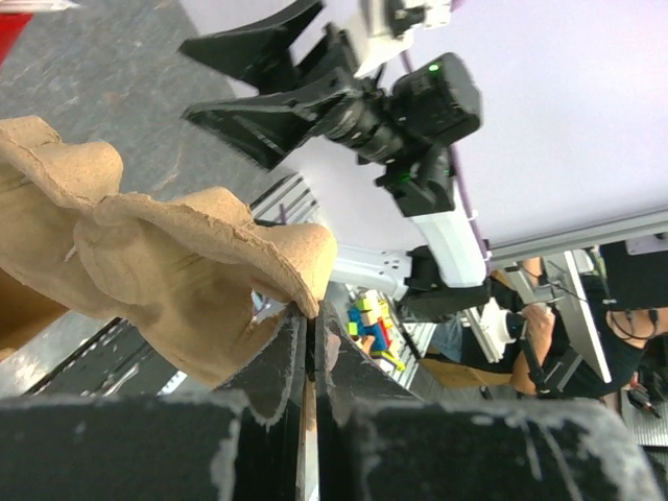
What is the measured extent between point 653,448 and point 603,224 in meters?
4.179

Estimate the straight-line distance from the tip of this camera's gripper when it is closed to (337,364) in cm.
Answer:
6.0

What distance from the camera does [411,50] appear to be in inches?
29.47

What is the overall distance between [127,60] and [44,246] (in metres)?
0.668

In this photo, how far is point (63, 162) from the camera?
15.1cm

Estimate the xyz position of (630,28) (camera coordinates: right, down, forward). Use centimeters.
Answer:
(39.3, -29.4, 60.8)

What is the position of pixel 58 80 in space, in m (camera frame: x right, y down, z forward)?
(-0.387, -0.238, 0.615)

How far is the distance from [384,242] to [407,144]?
561mm

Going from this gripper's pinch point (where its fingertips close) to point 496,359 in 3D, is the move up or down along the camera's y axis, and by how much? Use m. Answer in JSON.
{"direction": "down", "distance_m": 0.349}

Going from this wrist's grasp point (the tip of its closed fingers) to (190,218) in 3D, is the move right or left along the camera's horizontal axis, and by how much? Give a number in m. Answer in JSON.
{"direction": "left", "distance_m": 0.036}

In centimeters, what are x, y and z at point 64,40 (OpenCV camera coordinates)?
(-39.2, -30.5, 63.5)

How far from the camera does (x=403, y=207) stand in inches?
18.43

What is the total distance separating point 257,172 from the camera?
886mm

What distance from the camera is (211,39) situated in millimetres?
364

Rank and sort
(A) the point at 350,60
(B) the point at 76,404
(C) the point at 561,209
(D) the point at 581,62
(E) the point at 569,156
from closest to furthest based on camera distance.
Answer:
(B) the point at 76,404
(A) the point at 350,60
(D) the point at 581,62
(E) the point at 569,156
(C) the point at 561,209

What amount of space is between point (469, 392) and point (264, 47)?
2.591m

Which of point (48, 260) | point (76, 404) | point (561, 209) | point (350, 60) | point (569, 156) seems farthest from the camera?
point (561, 209)

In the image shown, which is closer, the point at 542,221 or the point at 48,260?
the point at 48,260

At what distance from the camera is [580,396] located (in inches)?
51.17

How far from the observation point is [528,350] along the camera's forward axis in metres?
1.501

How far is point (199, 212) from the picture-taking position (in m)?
0.137

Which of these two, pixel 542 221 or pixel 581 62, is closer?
pixel 581 62

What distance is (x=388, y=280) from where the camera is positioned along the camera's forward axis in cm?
66.0

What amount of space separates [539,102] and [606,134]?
11.0 cm

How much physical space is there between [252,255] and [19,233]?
9.7cm

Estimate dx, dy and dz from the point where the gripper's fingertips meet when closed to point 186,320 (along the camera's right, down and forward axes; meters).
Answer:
(-0.046, 0.006, 0.011)

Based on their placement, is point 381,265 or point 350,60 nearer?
point 350,60
